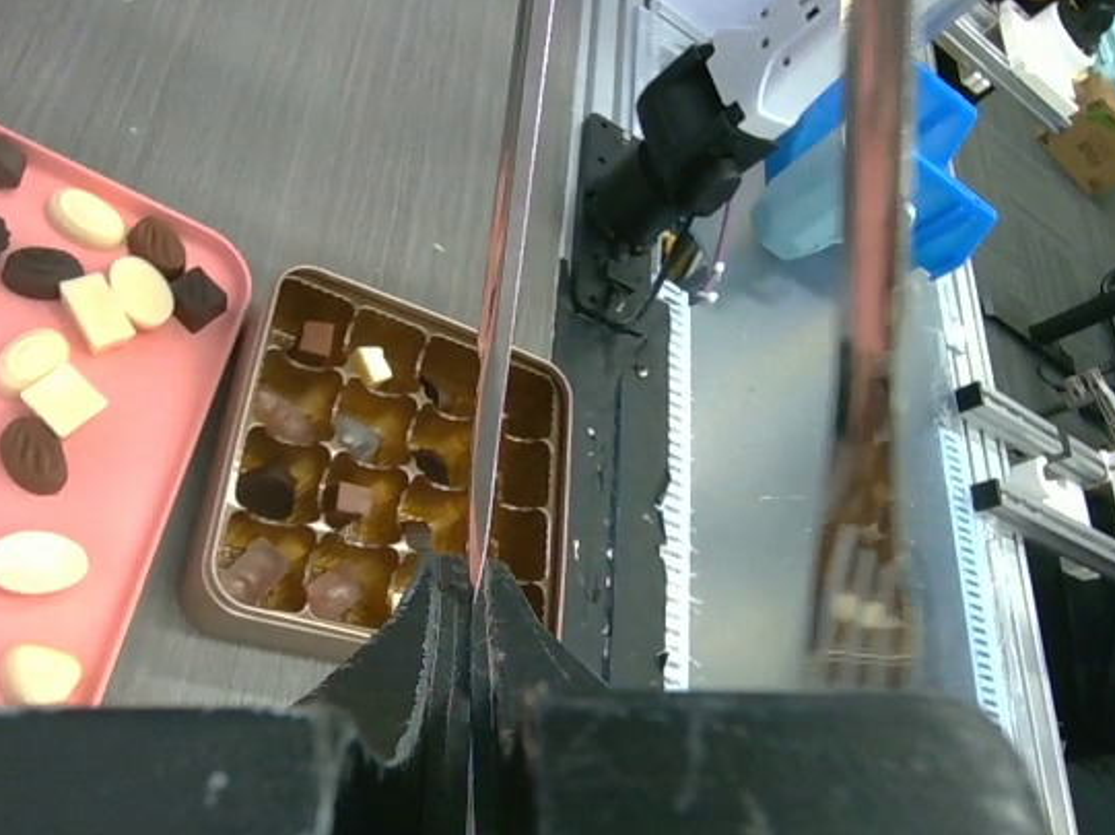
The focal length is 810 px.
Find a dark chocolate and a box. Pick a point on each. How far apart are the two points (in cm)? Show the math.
Dark chocolate: pixel (36, 273), depth ≈ 38.4 cm
Box: pixel (1097, 149), depth ≈ 373.2 cm
Offset in the image plane ≈ 339.3 cm
Depth offset = 373.2 - 38.4 = 334.8 cm
Distance = sqrt(offset in the image plane^2 + depth offset^2) = sqrt(339.3^2 + 334.8^2) = 476.7 cm
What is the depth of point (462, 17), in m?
0.635
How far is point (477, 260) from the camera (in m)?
0.557
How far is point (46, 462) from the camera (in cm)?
36.1
